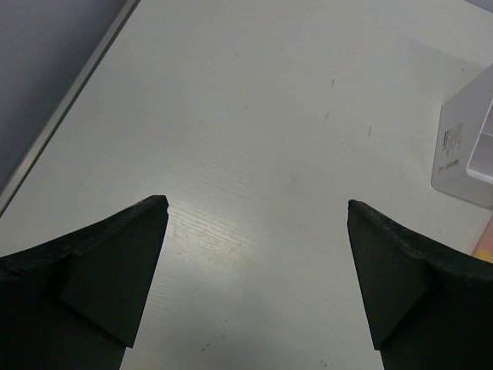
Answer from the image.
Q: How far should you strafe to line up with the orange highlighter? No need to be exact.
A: 29 cm to the right
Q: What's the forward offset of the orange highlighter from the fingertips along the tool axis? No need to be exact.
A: ~11 cm
